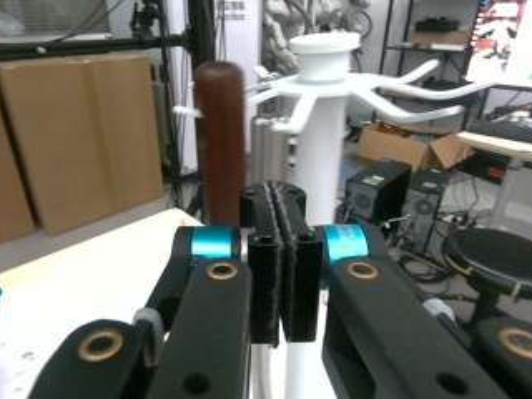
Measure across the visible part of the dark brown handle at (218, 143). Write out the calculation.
Actual span ≈ 1.9 cm
Endpoints: (198, 143), (243, 143)
Span in pixels = 243 − 198 = 45 px
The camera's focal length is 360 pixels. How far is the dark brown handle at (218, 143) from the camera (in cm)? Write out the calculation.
Depth = focal length × actual span ÷ span in pixels = 360 × 1.9 ÷ 45 = 15.2 cm
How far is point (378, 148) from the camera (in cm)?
267.8
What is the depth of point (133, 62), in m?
1.975
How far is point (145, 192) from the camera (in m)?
2.302
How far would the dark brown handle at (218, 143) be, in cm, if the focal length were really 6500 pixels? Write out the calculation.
Depth = focal length × actual span ÷ span in pixels = 6500 × 1.9 ÷ 45 = 274.4 cm
